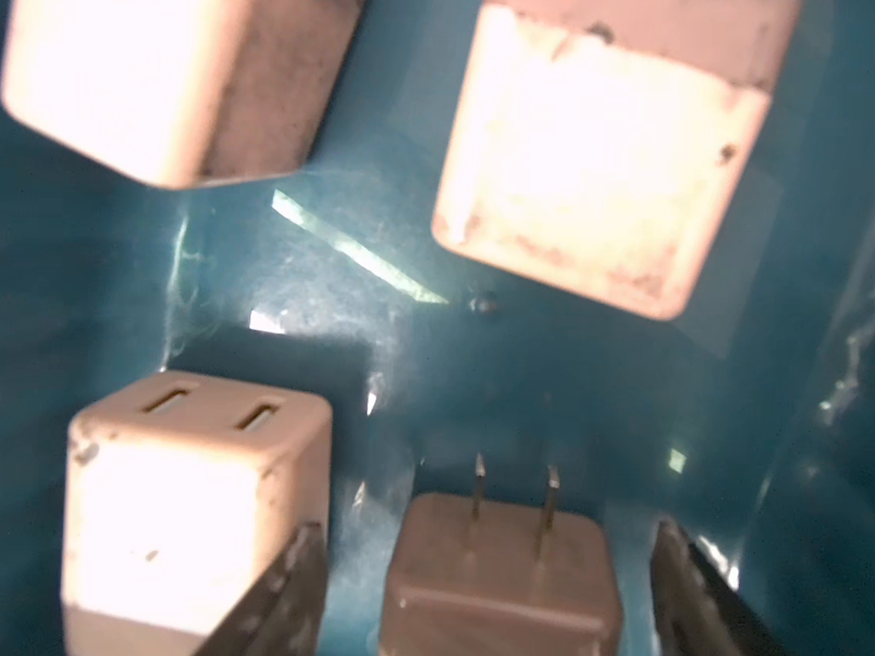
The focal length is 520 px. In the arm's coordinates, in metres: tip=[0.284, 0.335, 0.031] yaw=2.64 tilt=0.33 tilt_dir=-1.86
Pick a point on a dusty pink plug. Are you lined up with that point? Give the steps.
Dusty pink plug: at (498, 590)
Where the gripper would land: (496, 571)
Error right in the picture ≈ 0.001 m
Error up in the picture ≈ 0.003 m
Picture right, in the arm's axes = (cos(yaw), sin(yaw)) = (cos(2.64), sin(2.64)) = (-0.877, 0.481)
Picture up, in the arm's axes = (-sin(yaw), cos(yaw)) = (-0.481, -0.877)
Move = error right × picture right + error up × picture up = 0.001 × (-0.877, 0.481) + 0.003 × (-0.481, -0.877) = (-0.002, -0.002) m
Goal = tip + move = (0.284, 0.335) + (-0.002, -0.002) = (0.282, 0.333) m
Length of the move = √((-0.002)² + (-0.002)²) = 0.003 m
Lined up (within 0.02 m)? 0.003 < 0.02, so yes
